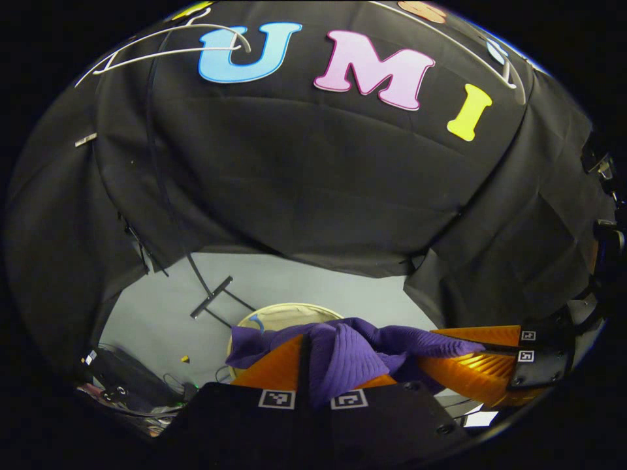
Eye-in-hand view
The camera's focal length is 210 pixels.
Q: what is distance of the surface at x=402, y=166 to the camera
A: Approximately 0.649 meters
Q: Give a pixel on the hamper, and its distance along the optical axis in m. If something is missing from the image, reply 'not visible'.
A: x=287, y=313, 0.565 meters
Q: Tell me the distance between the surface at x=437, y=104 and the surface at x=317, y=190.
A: Approximately 0.568 meters
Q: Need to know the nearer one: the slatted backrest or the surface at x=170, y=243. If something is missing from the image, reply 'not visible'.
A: not visible
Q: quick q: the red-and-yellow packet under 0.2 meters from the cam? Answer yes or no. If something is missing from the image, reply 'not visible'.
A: not visible
